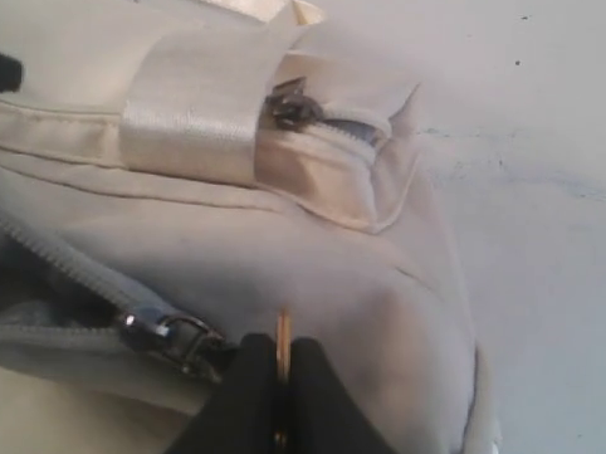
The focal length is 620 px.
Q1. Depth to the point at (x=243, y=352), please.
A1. 10.6 cm.

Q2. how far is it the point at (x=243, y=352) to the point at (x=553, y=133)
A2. 23.5 cm

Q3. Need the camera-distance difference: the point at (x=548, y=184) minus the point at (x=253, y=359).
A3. It's 18.7 cm farther away.

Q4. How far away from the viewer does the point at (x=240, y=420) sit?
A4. I'd say 8.5 cm.

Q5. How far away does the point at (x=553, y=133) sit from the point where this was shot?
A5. 29.3 cm from the camera.

